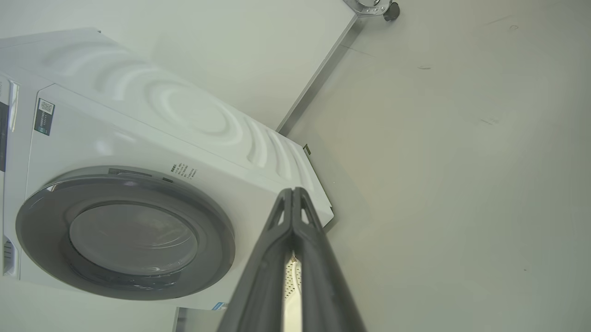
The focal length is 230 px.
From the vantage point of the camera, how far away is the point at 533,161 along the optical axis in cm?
36.0

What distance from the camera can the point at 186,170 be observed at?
0.461 m

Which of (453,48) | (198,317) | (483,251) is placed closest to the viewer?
(483,251)

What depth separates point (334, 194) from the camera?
730mm

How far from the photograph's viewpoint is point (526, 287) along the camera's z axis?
1.017ft

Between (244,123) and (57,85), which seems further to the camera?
(244,123)

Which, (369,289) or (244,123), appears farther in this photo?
(244,123)

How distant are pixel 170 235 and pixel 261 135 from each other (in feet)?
1.280

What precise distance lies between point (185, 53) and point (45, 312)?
4.509 ft

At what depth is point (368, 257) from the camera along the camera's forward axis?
0.543 m

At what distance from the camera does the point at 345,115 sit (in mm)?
861

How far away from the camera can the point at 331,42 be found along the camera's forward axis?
40.11 inches

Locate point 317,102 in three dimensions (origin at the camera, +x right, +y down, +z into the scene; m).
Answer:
(0.114, -0.303, 1.101)

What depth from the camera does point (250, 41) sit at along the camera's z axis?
0.937 metres

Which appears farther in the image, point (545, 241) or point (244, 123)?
point (244, 123)

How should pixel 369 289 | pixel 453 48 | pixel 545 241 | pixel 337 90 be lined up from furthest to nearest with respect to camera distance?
pixel 337 90 → pixel 453 48 → pixel 369 289 → pixel 545 241

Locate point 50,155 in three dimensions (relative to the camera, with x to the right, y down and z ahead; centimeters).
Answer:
(-42.9, -1.6, 38.6)

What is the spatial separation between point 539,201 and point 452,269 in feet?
0.567

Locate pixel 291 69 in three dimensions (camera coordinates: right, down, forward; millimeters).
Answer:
(-10, -433, 1037)

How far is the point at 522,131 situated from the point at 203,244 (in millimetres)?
702

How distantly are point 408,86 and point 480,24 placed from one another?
21.2cm

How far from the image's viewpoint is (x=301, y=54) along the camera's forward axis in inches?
39.94
